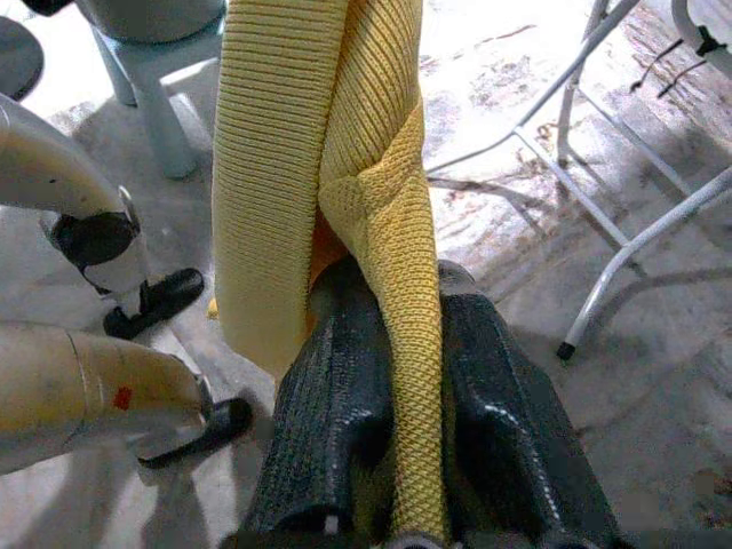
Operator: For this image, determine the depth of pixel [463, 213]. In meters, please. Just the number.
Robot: 0.961
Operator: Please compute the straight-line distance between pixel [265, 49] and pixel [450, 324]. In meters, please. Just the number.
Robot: 0.048
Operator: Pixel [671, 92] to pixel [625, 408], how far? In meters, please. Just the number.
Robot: 0.822
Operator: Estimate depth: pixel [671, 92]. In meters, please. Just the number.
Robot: 1.155
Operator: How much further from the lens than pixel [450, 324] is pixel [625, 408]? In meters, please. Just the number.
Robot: 0.786
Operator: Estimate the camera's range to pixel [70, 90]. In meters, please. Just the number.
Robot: 0.992
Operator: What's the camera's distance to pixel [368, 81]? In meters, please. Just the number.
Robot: 0.066
